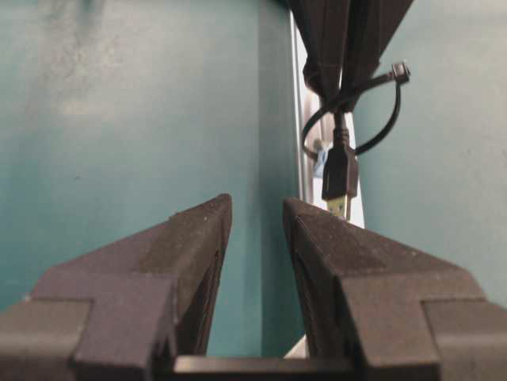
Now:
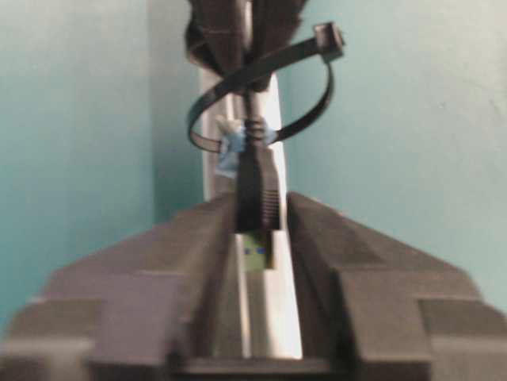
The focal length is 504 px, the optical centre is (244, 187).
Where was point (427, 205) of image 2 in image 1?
[459, 219]
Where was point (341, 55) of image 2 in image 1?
[408, 80]
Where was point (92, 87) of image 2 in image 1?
[217, 127]
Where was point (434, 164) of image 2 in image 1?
[463, 191]
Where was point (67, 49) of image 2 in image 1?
[201, 102]
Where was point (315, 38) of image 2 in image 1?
[392, 70]
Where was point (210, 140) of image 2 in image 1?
[310, 152]
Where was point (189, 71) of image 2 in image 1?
[285, 120]
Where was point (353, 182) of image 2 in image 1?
[404, 200]
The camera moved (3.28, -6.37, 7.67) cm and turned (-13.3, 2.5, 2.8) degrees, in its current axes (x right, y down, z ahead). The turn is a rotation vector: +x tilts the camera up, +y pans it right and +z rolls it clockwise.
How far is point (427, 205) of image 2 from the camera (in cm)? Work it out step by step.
Match in image 1: (459, 219)
Lens distortion: small
With the camera's turn undone = (459, 219) rotated by (13.3, -2.5, -2.8) degrees = (435, 92)
Parallax in y = 92 - 205 = -113 px
Pixels from centre = 92 - 187 = -95 px
Depth = (focal length * move down - pixels from centre * move ahead) / parallax = (504 * (-6.37) - (-95) * 7.67) / (-113) = (-3210.48 - (-728.65)) / (-113) = -2481.83 / (-113) = 22.0 cm
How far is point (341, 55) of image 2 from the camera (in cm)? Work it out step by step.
Match in image 1: (408, 80)
Lens distortion: small
With the camera's turn undone = (408, 80) rotated by (13.3, -2.5, -2.8) degrees = (388, -57)
Parallax in y = -57 - 55 = -112 px
Pixels from centre = -57 - 187 = -244 px
Depth = (focal length * move down - pixels from centre * move ahead) / parallax = (504 * (-6.37) - (-244) * 7.67) / (-112) = (-3210.48 - (-1871.48)) / (-112) = -1339 / (-112) = 12.0 cm
